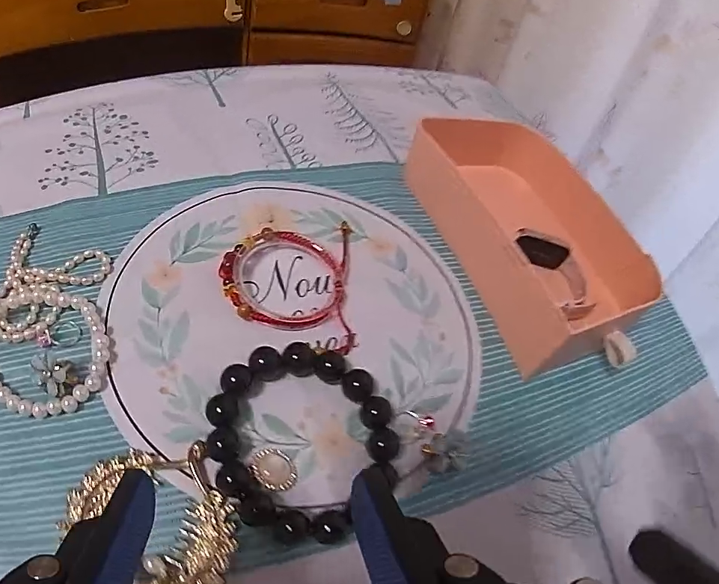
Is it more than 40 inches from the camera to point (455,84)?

No.

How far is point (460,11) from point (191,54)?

49.2 centimetres.

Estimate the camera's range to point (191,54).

72.5 centimetres.

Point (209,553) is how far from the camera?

15.1 centimetres.

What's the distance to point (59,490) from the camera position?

14.8 centimetres.

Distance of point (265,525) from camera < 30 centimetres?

Yes.

